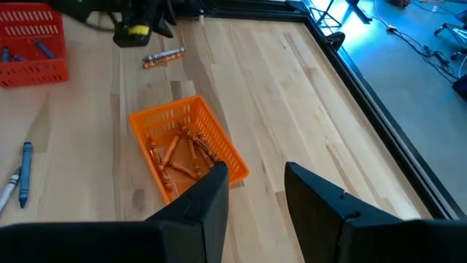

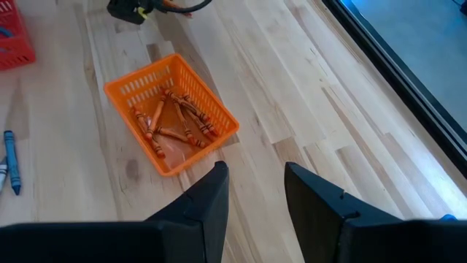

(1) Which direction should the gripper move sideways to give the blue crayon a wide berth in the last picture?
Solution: Right
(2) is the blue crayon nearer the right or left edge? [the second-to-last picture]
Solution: Left
